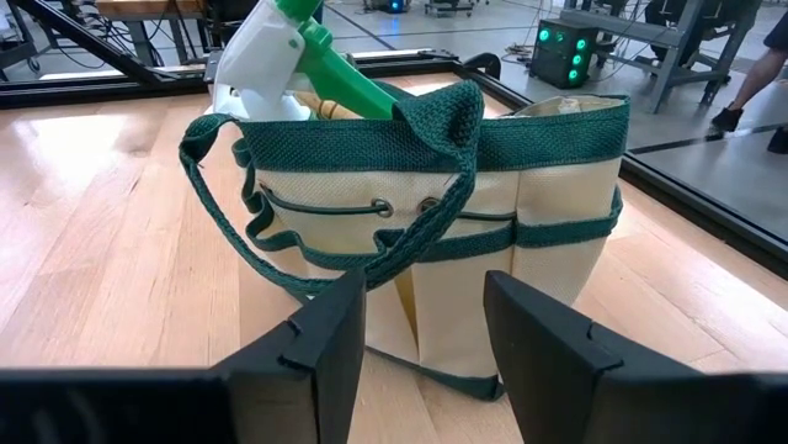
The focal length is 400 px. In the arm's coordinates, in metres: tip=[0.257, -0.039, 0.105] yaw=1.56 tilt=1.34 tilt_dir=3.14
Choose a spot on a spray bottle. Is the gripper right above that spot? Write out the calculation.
Spray bottle: pixel (265, 51)
Spot straight below the gripper: below the picture
Gap right in the picture ≈ -0.061 m
Gap up in the picture ≈ 0.088 m
Picture right, in the arm's axes = (cos(yaw), sin(yaw)) = (cos(1.56), sin(1.56)) = (0.011, 1.000)
Picture up, in the arm's axes = (-sin(yaw), cos(yaw)) = (-1.000, 0.011)
Move = gap right · picture right + gap up · picture up = -0.061 · (0.011, 1.000) + 0.088 · (-1.000, 0.011) = (-0.089, -0.060) m
Target = tip + move = (0.257, -0.039) + (-0.089, -0.060) = (0.168, -0.099) m
Distance to move = √((-0.089)² + (-0.060)²) = 0.107 m
Lined up (within 0.02 m)? 0.107 ≥ 0.02, so no
